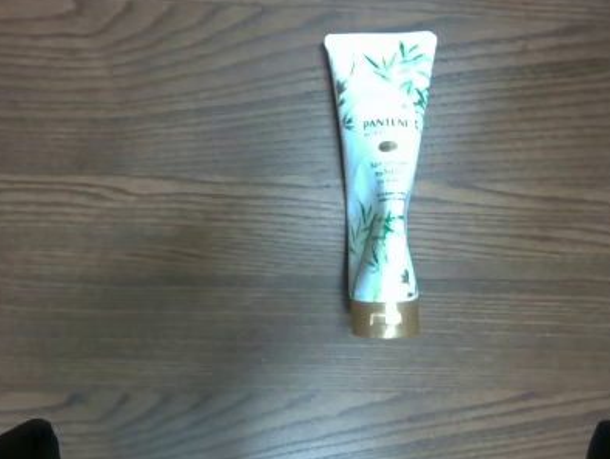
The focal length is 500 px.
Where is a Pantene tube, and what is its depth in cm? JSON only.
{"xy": [381, 61], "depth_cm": 34.4}
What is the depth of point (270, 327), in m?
0.383
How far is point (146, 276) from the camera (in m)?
0.372
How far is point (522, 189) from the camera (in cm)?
38.4
